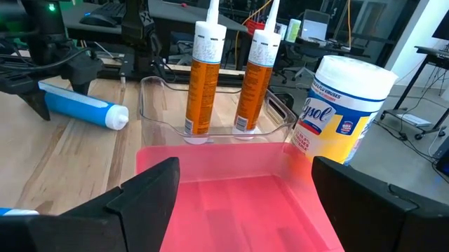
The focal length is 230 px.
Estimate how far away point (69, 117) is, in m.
0.439
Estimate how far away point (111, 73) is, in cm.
61.7
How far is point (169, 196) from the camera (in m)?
0.092
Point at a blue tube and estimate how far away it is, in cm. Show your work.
Location: (106, 114)
Edge pixels: (78, 118), (85, 96)
Size in pixels = sqrt((85 - 78)^2 + (118 - 96)^2) = 23 px
Real size ≈ 4.3 cm
Distance from the camera = focal length * real size / size in pixels = 230 * 4.3 / 23 = 43.0 cm
